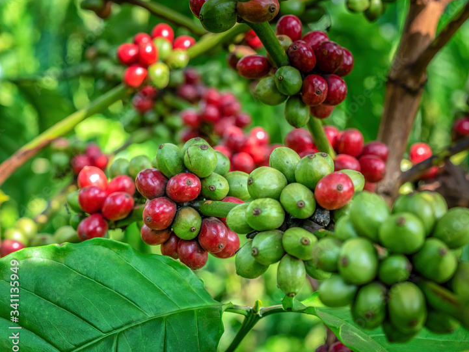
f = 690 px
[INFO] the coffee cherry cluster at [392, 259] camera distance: 0.196 m
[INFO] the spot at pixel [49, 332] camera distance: 0.274 m
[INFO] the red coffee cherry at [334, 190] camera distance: 0.229 m
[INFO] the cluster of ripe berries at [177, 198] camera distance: 0.264 m
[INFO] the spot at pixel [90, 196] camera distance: 0.311 m
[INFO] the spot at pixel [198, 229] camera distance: 0.267 m
